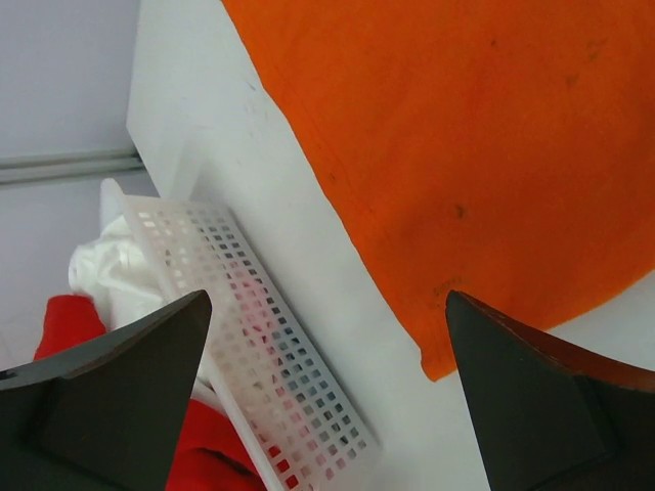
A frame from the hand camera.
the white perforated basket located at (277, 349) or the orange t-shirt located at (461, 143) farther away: the white perforated basket
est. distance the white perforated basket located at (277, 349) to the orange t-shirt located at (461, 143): 20.3 cm
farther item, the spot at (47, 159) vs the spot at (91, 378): the spot at (47, 159)
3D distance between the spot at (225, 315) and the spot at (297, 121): 15.5 cm
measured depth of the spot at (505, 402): 10.0 cm
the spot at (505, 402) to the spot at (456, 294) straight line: 4.6 cm
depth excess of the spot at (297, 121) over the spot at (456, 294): 15.1 cm
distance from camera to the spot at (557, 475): 7.7 cm
